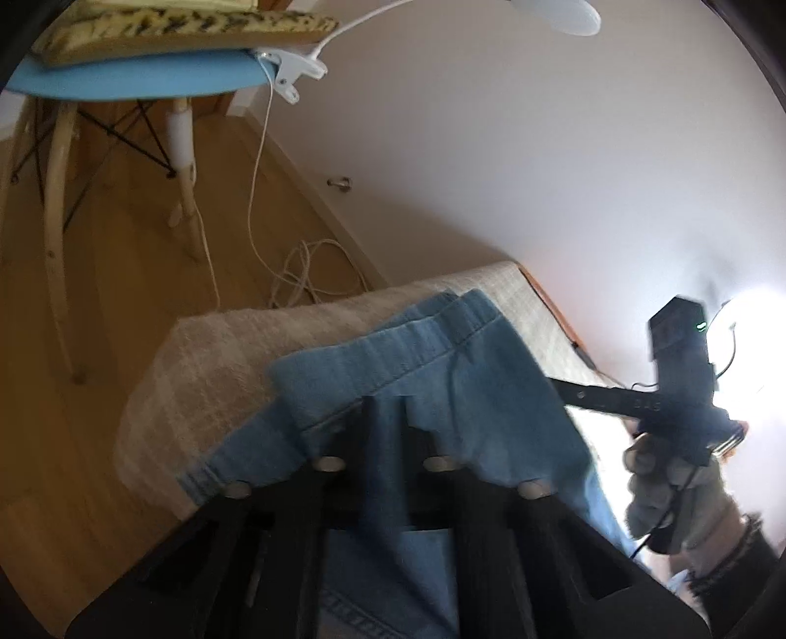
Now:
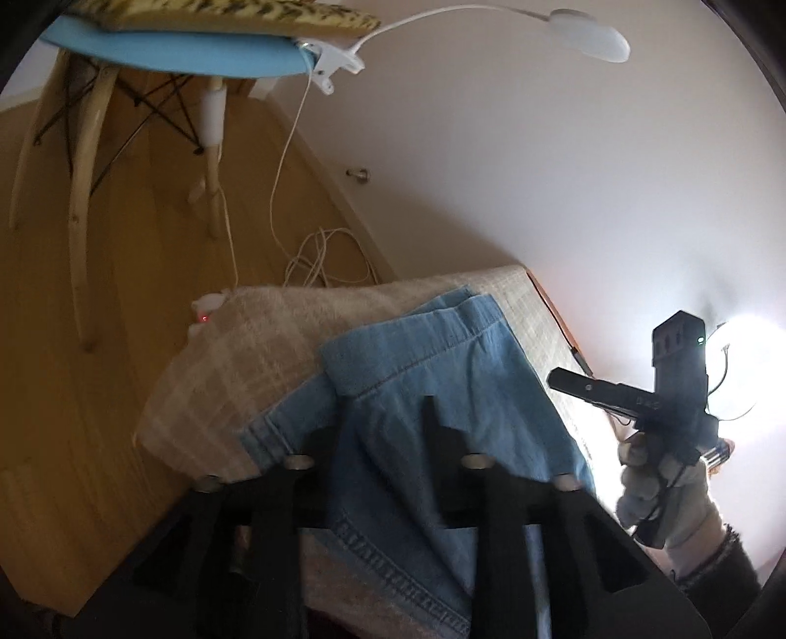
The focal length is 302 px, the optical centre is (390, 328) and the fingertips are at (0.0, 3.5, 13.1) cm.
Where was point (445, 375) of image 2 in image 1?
[420, 395]
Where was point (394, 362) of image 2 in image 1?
[354, 387]
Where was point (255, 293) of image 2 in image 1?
[197, 322]
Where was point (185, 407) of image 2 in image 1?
[144, 445]
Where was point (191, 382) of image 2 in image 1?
[144, 420]
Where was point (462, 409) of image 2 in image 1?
[442, 431]
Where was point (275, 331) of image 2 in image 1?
[218, 363]
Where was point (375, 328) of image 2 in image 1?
[330, 351]
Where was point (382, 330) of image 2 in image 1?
[339, 352]
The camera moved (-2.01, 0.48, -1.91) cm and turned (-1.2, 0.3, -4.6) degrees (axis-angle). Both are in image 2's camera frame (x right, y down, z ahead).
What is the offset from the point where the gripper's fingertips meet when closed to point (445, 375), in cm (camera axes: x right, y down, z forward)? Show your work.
In image 1: (420, 395)
Lens distortion: small
With the camera's turn undone = (420, 395) rotated by (1.2, -0.3, 4.6) degrees = (413, 390)
Shift in x = 413 - 445 = -32 px
Pixels from centre = 413 - 390 = 23 px
Depth = (focal length × move right - pixels from centre × move ahead) / shift = (302 × (-2.01) - 23 × (-1.91)) / (-32) = (-607.02 - (-43.93)) / (-32) = -563.09 / (-32) = 17.6 cm
Right of the camera = (x - centre x) × depth / focal length = (445 - 390) × 17.6 / 302 = 3.2 cm
Down from the camera = (y - centre y) × depth / focal length = (375 - 328) × 17.6 / 302 = 2.7 cm
Offset = (right, down, depth) - fingertips = (3.2, 2.7, 17.6) - (0.0, 3.5, 13.1) = (3.2, -0.8, 4.5) cm
Would the fingertips close on that exact spot? no
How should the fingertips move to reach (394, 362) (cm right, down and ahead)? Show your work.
In image 1: (354, 387)
Lens distortion: small
With the camera's turn undone = (354, 387) rotated by (1.2, -0.3, 4.6) degrees = (348, 377)
Shift in x = 348 - 394 = -46 px
Pixels from centre = 348 - 390 = -42 px
Depth = (focal length × move right - pixels from centre × move ahead) / shift = (302 × (-2.01) - (-42) × (-1.91)) / (-46) = (-607.02 - 80.22) / (-46) = -687.24 / (-46) = 14.9 cm
Right of the camera = (x - centre x) × depth / focal length = (394 - 390) × 14.9 / 302 = 0.2 cm
Down from the camera = (y - centre y) × depth / focal length = (362 - 328) × 14.9 / 302 = 1.7 cm
Offset = (right, down, depth) - fingertips = (0.2, 1.7, 14.9) - (0.0, 3.5, 13.1) = (0.2, -1.8, 1.8) cm
Would the fingertips close on that exact spot? no
